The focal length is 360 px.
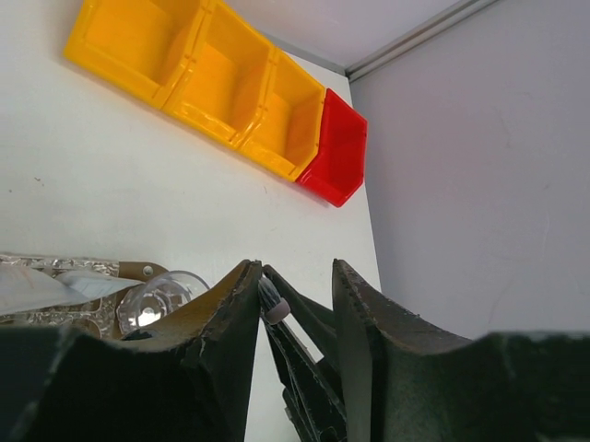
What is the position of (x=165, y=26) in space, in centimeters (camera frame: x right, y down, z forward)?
(-19.2, -29.4, 52.9)

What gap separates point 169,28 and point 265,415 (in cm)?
59.7

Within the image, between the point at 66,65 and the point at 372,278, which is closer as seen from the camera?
the point at 66,65

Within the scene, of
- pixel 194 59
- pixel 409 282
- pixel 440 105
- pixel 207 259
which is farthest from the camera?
pixel 409 282

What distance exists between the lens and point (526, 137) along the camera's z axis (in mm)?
629

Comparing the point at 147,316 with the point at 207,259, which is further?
the point at 207,259

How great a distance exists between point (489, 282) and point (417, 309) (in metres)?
0.167

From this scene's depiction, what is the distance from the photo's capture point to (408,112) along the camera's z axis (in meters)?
0.790

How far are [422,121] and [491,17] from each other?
217 mm

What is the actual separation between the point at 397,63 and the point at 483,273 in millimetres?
487

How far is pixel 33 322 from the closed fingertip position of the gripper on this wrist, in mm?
261

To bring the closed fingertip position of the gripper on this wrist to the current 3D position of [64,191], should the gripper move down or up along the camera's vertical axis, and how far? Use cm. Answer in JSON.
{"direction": "up", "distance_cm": 5.6}

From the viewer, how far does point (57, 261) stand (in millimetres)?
304

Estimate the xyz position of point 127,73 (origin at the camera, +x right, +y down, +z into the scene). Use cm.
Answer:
(-20.6, -18.6, 43.9)

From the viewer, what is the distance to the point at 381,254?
0.817 m

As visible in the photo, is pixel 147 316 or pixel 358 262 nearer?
pixel 147 316

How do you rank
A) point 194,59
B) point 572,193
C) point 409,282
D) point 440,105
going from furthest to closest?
point 409,282, point 440,105, point 572,193, point 194,59

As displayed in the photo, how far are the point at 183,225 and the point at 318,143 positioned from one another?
0.860 feet

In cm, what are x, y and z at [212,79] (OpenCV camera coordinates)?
(-13.2, -23.1, 57.3)

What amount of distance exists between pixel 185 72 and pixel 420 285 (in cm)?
61.4

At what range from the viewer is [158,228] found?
0.476 metres

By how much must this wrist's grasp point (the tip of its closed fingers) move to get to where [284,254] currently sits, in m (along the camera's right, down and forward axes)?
(-0.019, 0.033, 0.469)

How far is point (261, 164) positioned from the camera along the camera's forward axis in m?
0.591

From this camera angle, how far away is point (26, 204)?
382 mm

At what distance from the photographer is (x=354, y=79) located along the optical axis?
34.78 inches

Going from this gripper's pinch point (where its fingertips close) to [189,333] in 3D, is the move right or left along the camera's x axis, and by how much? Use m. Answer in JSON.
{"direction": "left", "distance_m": 0.022}

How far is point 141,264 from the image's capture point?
1.411 feet
